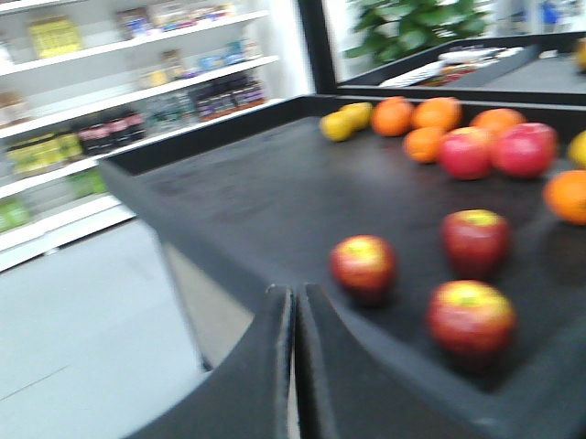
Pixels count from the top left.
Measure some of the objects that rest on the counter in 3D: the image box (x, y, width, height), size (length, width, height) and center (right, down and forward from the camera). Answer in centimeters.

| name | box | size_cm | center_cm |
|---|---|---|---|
| red apple | [427, 280, 89, 92] | [7.7, 4.8, 8.7] | [16.9, 11.3, 43.9] |

